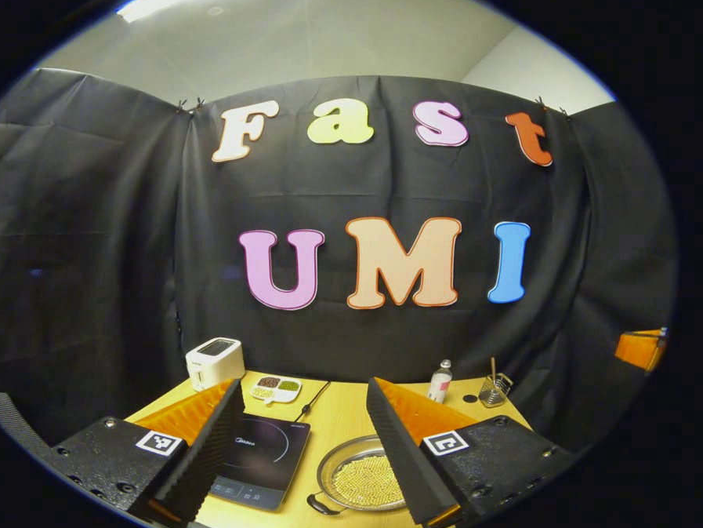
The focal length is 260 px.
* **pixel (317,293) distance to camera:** 76.4 cm
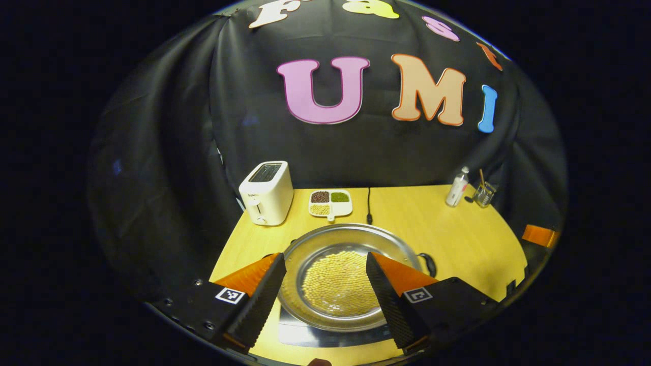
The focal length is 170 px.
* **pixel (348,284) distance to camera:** 28.0 cm
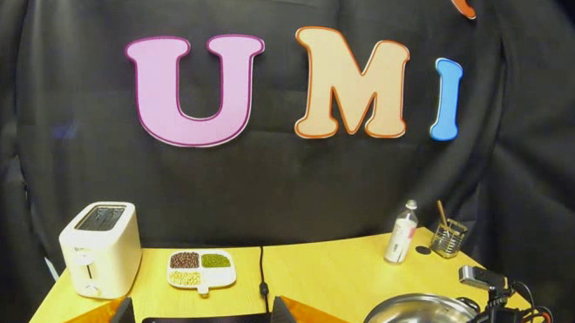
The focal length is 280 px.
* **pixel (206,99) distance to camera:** 59.2 cm
